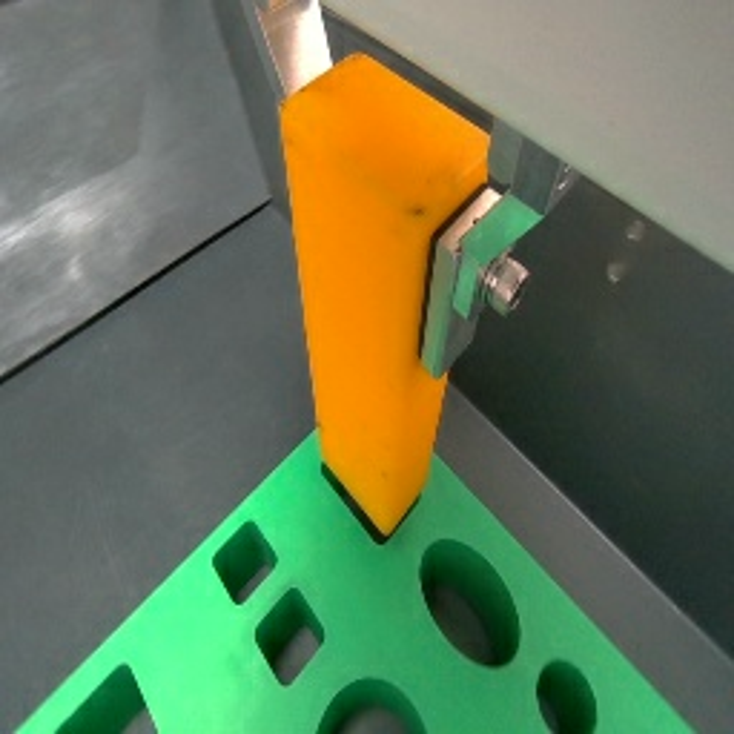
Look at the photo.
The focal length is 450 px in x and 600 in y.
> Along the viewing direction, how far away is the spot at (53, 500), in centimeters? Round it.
31 cm.
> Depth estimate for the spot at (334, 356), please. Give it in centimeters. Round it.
18 cm.
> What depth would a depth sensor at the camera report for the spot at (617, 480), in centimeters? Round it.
28 cm.
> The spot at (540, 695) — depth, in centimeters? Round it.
24 cm.
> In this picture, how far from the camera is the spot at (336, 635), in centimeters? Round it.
22 cm.
